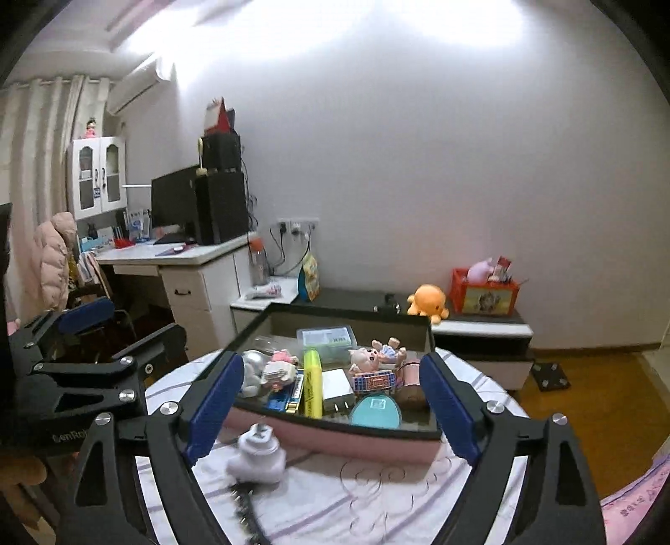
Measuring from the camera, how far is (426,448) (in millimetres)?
197

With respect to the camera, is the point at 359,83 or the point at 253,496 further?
the point at 359,83

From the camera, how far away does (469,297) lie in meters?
1.072

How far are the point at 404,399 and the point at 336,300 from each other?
1.050m

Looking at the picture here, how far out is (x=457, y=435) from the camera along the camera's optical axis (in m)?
0.071

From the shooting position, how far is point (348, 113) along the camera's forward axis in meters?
1.098

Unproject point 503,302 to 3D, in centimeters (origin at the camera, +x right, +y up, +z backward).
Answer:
(82.8, -6.9, -102.6)

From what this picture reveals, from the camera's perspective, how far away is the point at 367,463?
0.218 m

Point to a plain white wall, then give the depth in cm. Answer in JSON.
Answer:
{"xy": [418, 167], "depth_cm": 111.9}

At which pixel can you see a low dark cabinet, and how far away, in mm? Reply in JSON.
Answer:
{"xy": [481, 327], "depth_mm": 980}

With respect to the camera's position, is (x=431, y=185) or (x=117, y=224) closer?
(x=431, y=185)

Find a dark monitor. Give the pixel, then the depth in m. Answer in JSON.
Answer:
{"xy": [173, 196], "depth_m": 1.347}

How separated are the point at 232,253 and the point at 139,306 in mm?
1517

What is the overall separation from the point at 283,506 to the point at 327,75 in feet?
5.194

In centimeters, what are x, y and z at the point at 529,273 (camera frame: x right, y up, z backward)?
(111.8, 7.8, -113.1)

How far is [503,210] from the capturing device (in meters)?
1.069

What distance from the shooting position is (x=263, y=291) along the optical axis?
51.28 inches

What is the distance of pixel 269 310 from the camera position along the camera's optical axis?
448 millimetres

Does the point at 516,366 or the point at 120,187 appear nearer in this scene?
the point at 516,366

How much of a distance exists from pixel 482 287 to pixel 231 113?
1.553 meters
